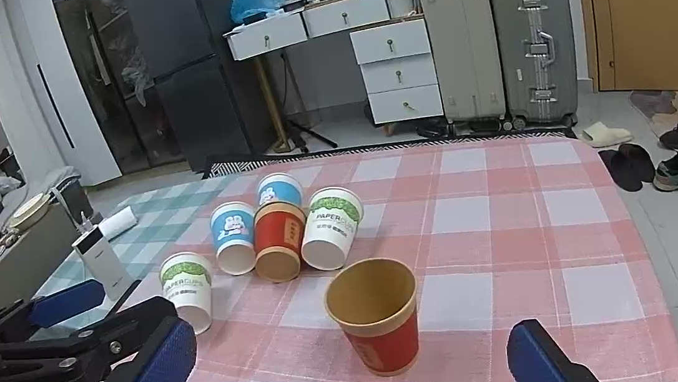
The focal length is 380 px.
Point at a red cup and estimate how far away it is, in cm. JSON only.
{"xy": [373, 297], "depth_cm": 33.1}
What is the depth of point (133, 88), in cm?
217.7
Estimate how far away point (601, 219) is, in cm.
39.4
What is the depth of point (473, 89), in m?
1.639
